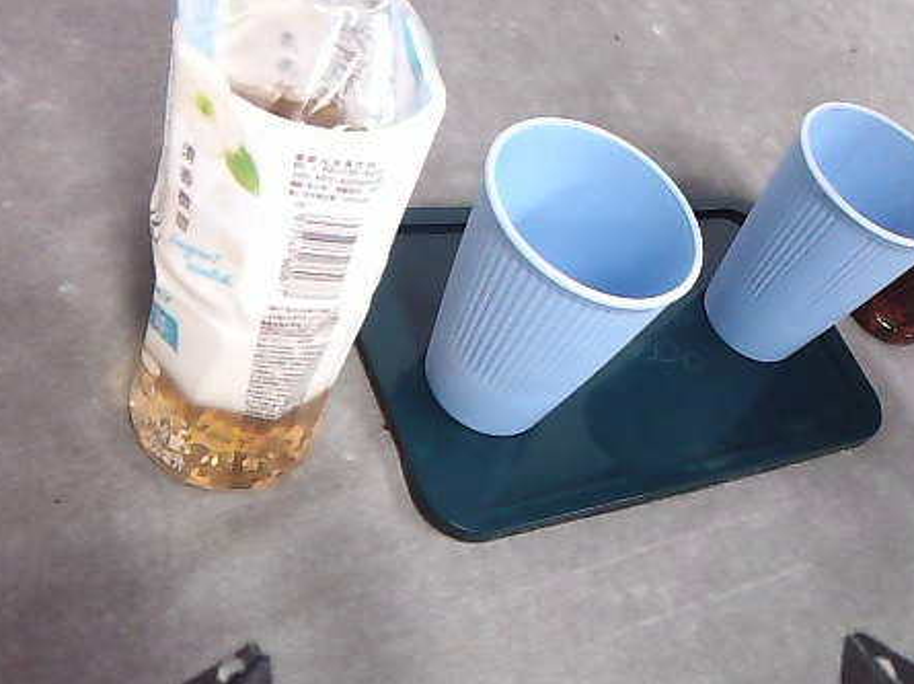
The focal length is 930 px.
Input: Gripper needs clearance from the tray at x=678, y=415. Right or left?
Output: left
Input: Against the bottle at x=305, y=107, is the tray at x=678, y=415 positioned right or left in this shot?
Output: right
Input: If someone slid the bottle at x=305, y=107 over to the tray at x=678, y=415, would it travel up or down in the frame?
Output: down
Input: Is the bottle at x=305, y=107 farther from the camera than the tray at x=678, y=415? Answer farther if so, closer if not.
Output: closer
